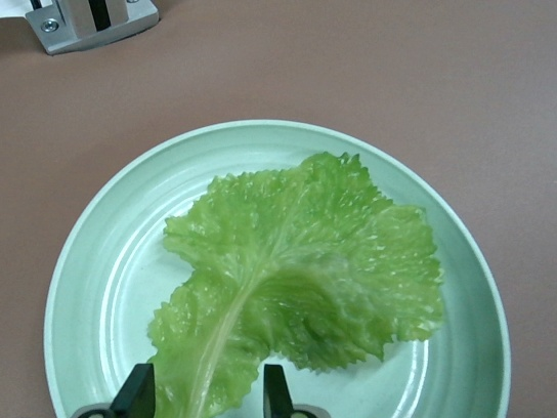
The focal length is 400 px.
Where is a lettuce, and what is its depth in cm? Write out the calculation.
Position in the image: (316, 272)
Opposite edges: (156, 351), (413, 206)
Apparent size = √((413 − 156)² + (351 − 206)²) = 295 px
True size ≈ 13.5 cm
Depth = focal length × true size / apparent size = 400 × 13.5 / 295 = 18.3 cm
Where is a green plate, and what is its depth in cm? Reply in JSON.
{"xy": [441, 388], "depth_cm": 17.4}
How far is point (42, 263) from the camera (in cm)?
20.1
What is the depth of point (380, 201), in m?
0.20
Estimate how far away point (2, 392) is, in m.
0.18
